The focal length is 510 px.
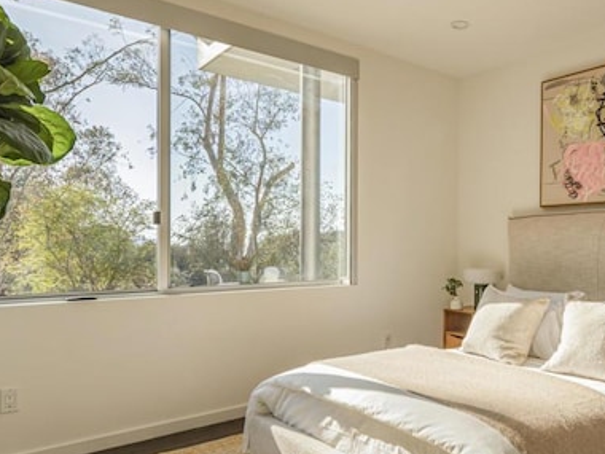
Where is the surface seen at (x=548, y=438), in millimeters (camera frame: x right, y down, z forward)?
(869, 747, 1744)

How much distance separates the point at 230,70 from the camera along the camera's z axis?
3544 millimetres

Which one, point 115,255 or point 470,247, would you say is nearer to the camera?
point 115,255

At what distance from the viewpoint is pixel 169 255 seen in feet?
10.7

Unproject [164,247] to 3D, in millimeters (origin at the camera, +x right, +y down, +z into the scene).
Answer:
(-837, 126, 3248)

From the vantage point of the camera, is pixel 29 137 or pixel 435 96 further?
pixel 435 96

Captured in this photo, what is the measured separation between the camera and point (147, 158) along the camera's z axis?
10.5 feet

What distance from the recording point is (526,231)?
3.83 m

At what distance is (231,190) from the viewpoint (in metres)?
3.56

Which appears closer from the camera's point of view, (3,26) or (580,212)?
(3,26)

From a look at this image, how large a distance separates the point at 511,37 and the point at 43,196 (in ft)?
10.8

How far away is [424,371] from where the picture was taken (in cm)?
247

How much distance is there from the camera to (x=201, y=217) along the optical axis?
3424mm

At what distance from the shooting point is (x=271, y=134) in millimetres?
3745

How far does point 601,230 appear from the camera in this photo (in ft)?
10.9

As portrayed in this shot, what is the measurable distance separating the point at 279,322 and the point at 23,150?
2.00 metres

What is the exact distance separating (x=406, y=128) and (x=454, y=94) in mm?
728

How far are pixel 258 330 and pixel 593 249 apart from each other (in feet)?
7.74

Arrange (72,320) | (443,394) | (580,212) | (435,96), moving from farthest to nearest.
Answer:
(435,96)
(580,212)
(72,320)
(443,394)

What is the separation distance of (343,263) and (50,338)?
208 centimetres

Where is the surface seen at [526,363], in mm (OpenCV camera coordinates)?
(1309, 799, 2893)

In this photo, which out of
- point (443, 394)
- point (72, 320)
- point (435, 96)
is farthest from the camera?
point (435, 96)

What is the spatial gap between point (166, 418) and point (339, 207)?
191 cm
